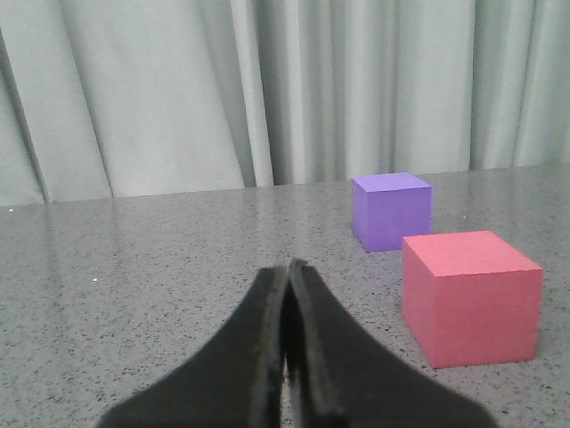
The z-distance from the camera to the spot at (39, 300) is 36.5 cm.
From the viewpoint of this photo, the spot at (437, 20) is 62.4 cm away.
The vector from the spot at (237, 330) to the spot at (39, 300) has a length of 35.2 cm.
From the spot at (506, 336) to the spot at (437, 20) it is 50.6 cm.
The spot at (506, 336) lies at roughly 24.9 cm from the camera.
